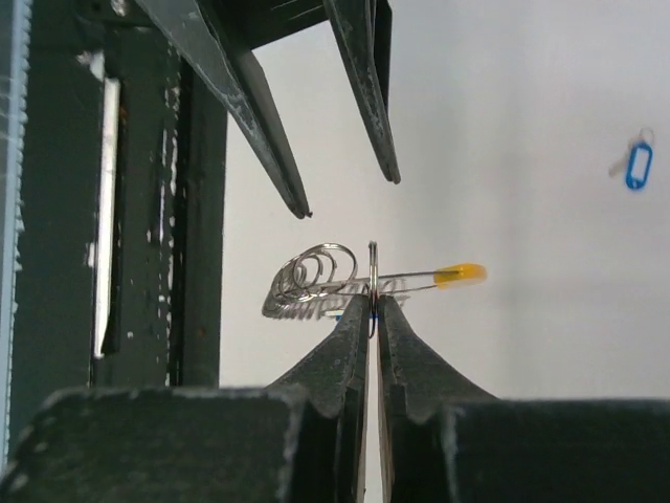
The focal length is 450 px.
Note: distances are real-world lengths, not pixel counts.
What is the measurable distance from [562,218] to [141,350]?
39.7 centimetres

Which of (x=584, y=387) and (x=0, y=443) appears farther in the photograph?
(x=584, y=387)

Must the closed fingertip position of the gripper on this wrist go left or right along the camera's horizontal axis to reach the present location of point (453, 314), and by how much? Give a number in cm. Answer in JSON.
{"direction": "right", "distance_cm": 9.7}

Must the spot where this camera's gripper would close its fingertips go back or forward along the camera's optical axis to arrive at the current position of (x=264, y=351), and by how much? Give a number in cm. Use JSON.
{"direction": "forward", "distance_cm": 24.7}

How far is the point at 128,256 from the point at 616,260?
44.9 cm

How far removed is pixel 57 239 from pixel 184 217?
0.324ft

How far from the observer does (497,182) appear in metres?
0.41

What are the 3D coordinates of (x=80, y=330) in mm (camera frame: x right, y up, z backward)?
(-206, -64, -385)

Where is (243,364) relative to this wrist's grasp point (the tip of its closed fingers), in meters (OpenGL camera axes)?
(-0.090, -0.079, -0.246)

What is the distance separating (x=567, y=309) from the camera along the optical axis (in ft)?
1.36

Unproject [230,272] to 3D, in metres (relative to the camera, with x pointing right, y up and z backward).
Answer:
(-0.088, -0.018, -0.397)

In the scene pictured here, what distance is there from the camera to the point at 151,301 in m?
0.39

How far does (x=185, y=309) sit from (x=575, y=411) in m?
0.40

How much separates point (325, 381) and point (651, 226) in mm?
470

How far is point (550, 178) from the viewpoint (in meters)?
0.42

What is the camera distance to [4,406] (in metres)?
0.38

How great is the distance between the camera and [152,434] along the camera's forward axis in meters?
0.03

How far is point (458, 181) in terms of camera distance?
0.41 meters

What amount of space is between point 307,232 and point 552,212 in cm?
23.4

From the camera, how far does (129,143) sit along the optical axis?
1.292 ft

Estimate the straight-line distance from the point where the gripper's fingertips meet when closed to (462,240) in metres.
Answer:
0.28

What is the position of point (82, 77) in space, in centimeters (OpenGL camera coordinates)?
(-20.7, 14.4, -39.1)

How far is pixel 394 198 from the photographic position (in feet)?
1.33
